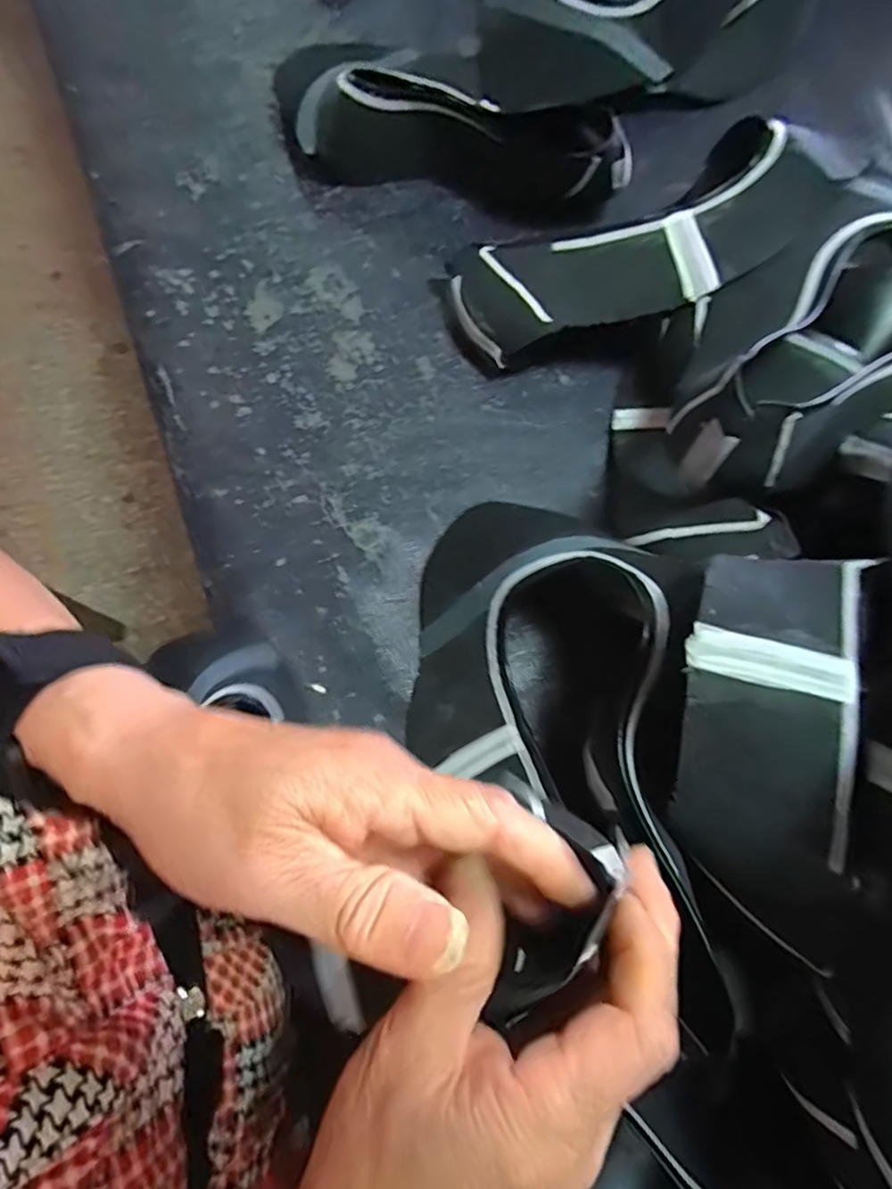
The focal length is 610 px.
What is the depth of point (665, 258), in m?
0.347
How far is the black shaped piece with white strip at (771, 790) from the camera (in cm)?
23.5
